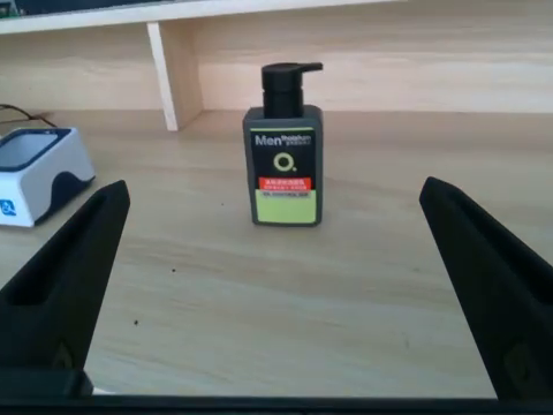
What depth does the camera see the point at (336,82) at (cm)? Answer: The point at (336,82) sits about 59.4 centimetres away.
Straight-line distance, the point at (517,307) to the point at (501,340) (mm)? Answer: About 11 millimetres.
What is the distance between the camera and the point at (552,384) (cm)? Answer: I'd estimate 7.1 centimetres.
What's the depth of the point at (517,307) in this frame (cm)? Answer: Approximately 8.1 centimetres.
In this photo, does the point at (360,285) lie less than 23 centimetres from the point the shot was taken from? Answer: No.
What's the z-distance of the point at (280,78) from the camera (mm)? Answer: Roughly 291 millimetres from the viewpoint.
